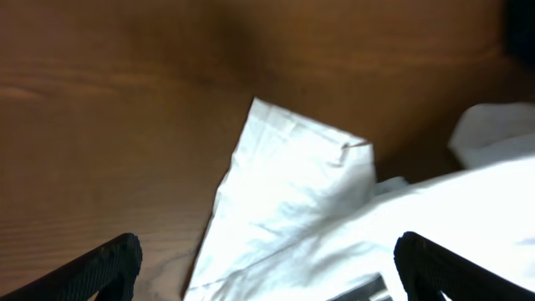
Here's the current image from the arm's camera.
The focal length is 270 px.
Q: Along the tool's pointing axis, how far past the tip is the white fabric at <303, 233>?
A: Roughly 18 cm.
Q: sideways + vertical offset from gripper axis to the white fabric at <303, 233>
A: 4 cm right, 16 cm down.
